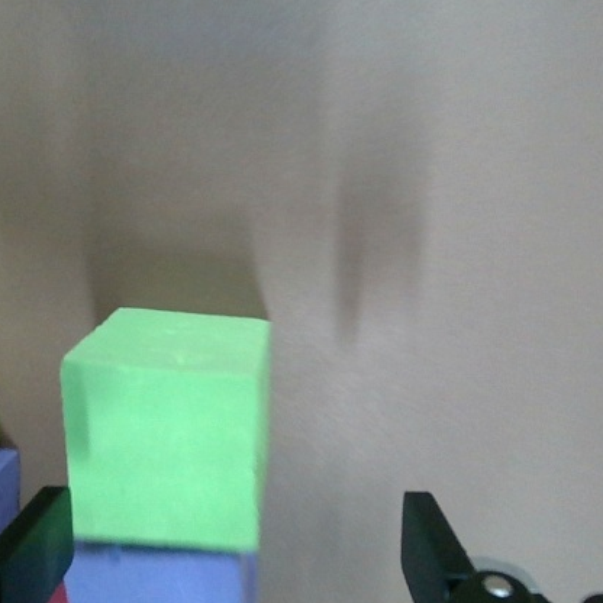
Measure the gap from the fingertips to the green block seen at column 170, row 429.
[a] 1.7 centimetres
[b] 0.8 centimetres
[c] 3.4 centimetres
c
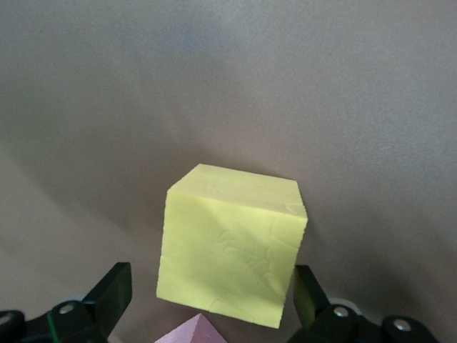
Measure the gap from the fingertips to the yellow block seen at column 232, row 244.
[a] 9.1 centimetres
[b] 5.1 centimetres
b
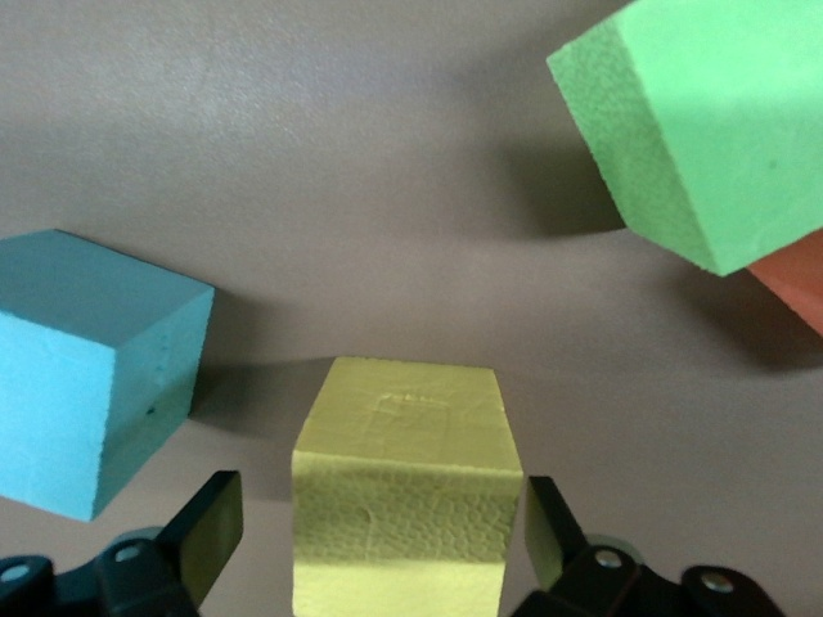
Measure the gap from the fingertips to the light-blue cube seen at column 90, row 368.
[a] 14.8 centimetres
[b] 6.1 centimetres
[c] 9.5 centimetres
c
